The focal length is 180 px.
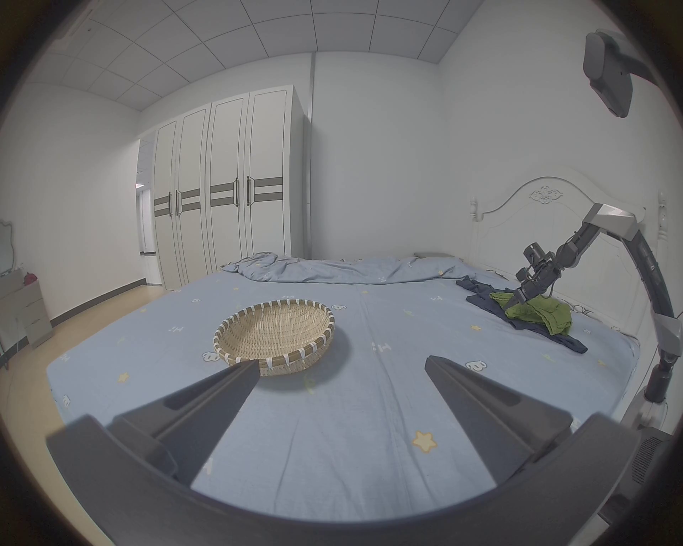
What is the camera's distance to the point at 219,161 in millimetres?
1218

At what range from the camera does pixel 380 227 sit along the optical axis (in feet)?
6.158

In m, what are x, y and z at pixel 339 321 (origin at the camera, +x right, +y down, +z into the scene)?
(-0.007, 0.148, 0.552)

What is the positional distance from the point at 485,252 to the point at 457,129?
51.61 inches

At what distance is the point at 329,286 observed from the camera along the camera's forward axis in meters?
0.874

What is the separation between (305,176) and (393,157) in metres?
0.929

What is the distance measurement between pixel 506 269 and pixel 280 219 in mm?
1680

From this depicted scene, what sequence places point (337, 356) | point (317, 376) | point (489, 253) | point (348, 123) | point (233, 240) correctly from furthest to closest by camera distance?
point (348, 123), point (233, 240), point (489, 253), point (337, 356), point (317, 376)

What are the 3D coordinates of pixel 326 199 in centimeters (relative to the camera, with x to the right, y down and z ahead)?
(-16.1, -75.5, 180.0)

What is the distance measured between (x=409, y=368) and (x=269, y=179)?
1490 mm

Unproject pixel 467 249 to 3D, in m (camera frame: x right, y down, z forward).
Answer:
(1.104, -0.213, 1.425)

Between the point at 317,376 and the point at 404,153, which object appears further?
the point at 404,153

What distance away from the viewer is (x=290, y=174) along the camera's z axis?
1301mm

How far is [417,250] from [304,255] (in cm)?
122.8

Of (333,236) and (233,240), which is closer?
(233,240)

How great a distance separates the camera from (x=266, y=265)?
3.432 feet

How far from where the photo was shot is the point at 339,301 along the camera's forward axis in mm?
699

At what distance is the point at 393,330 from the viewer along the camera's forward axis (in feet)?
1.646

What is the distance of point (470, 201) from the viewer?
133.4cm

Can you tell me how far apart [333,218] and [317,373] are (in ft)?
5.562

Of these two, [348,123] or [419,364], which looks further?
[348,123]

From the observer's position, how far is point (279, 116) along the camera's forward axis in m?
1.139

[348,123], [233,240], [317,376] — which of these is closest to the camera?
[317,376]
